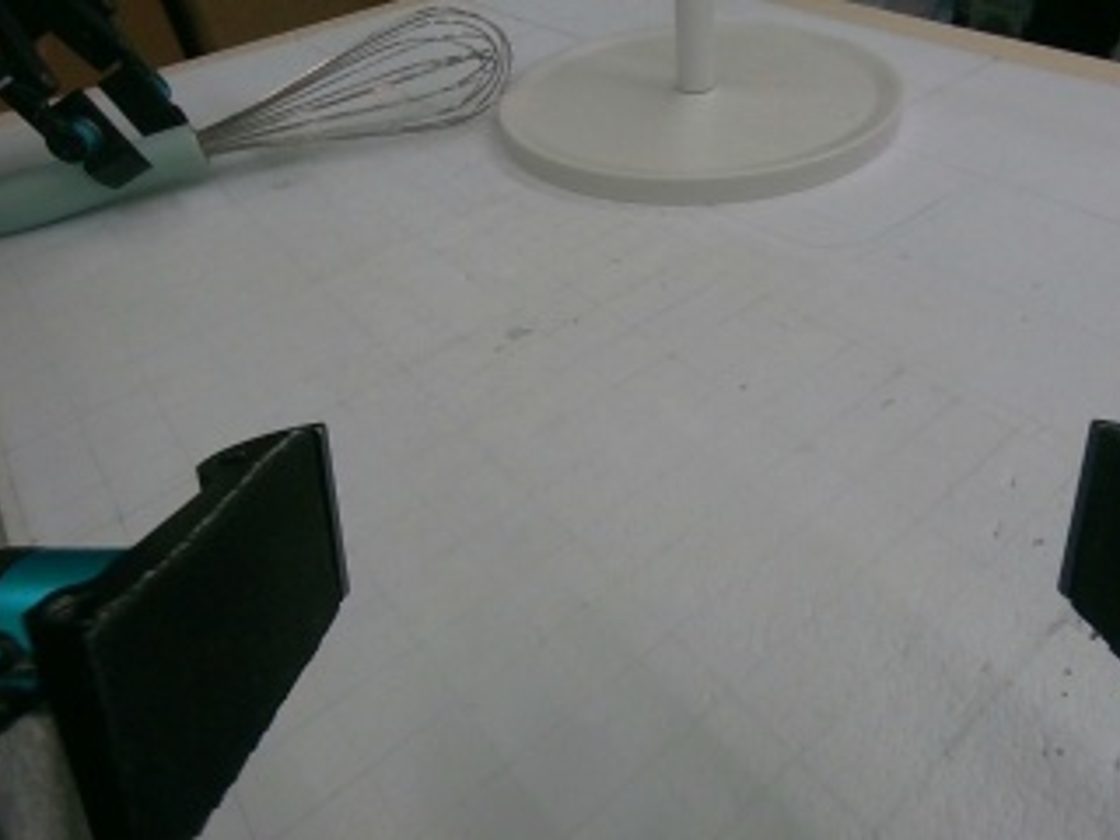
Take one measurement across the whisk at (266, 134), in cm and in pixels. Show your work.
Real size ≈ 29.6 cm
Edge pixels: (27, 230), (505, 40)
Size in pixels = √((505 − 27)² + (230 − 40)²) = 514 px
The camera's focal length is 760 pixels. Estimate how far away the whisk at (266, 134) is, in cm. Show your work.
Distance from the camera = focal length × real size / size in pixels = 760 × 29.6 / 514 = 43.8 cm
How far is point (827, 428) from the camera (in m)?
0.23
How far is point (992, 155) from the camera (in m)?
0.34
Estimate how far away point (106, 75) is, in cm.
36.8
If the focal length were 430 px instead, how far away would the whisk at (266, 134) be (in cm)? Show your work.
Distance from the camera = focal length × real size / size in pixels = 430 × 29.6 / 514 = 24.8 cm
